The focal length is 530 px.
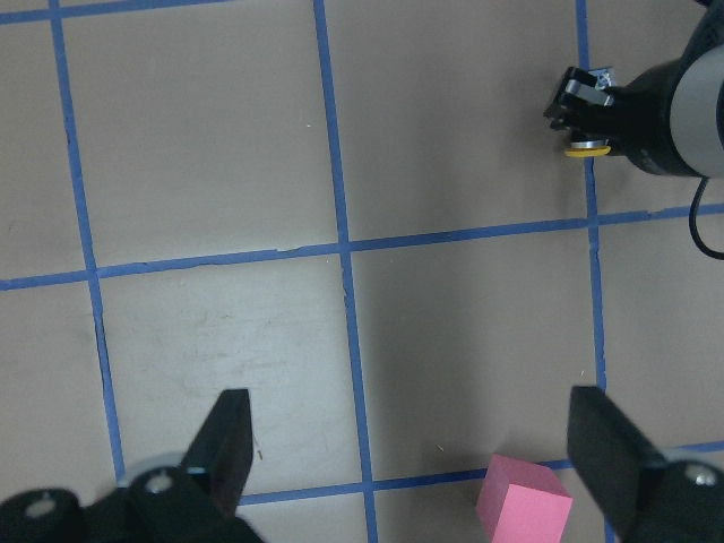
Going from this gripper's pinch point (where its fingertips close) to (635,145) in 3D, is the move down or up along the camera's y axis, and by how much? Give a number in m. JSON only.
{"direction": "up", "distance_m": 0.118}

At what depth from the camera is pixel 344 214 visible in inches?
19.66

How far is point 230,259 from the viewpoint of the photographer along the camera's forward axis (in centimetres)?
50.0

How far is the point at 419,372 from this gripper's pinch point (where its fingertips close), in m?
0.363

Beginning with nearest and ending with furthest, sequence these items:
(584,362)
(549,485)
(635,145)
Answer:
(635,145), (549,485), (584,362)

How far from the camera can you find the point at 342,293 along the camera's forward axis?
0.506m

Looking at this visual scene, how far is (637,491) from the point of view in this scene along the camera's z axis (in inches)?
4.20

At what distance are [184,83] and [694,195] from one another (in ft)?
1.613

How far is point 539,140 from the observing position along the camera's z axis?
499 millimetres

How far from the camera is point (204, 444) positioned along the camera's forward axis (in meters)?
0.114

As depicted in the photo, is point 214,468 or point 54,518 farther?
point 214,468

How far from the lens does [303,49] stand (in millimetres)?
485

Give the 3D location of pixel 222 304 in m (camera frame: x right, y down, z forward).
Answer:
(-0.142, 0.033, 0.503)

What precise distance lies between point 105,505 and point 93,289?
0.450 metres

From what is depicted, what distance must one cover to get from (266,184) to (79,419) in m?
0.289

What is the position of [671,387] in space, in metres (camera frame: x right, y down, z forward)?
(0.298, 0.117, 0.523)

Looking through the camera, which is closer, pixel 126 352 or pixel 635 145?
pixel 635 145

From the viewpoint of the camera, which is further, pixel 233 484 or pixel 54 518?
pixel 233 484

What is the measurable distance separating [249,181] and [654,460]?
0.440 meters

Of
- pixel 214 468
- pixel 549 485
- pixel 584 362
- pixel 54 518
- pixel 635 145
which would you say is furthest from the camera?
pixel 584 362

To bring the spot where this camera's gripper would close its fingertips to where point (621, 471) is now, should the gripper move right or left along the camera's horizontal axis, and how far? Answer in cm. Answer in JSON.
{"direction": "right", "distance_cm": 4.2}

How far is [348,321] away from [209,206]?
17.0cm

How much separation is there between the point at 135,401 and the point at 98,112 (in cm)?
27.3

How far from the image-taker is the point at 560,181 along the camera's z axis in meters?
0.503

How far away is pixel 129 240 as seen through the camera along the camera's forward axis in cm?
49.5

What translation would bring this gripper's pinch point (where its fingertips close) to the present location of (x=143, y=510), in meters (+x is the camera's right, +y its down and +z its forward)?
(-0.051, 0.003, -0.068)

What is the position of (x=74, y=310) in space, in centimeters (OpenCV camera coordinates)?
(-28.1, 3.9, 49.9)
